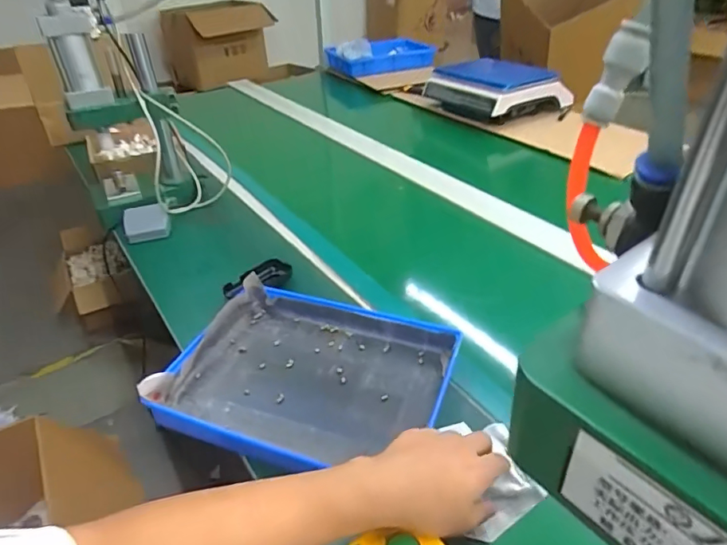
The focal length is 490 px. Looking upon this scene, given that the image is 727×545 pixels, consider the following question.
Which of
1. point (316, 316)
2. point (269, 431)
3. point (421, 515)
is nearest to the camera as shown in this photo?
point (421, 515)

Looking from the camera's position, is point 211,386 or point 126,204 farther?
point 126,204

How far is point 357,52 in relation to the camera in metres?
1.87

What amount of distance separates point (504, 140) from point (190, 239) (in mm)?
995

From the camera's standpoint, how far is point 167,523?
378mm

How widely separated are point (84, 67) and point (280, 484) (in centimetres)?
83.3

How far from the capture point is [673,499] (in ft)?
0.41

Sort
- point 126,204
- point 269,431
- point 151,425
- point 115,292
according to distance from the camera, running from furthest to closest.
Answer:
point 115,292
point 151,425
point 126,204
point 269,431

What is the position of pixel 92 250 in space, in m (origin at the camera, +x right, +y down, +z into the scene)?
(-1.080, -0.087, 1.971)

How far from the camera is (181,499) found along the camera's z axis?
1.313ft

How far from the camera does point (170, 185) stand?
1048 mm

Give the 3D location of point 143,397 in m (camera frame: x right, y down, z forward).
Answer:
(-0.244, 0.140, 0.549)

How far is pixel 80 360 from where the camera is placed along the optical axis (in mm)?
1712

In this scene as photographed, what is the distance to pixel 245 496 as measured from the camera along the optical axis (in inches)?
15.63

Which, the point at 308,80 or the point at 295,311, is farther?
the point at 308,80

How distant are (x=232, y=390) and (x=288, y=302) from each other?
0.16 meters

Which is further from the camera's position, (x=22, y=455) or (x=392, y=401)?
(x=22, y=455)

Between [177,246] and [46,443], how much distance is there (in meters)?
0.57

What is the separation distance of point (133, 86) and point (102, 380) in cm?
107.0

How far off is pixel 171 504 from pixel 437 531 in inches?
8.44

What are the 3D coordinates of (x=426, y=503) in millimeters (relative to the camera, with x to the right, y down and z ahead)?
(50, 184, 395)

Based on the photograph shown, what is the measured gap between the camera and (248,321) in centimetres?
70.9

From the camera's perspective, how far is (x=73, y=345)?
6.269ft
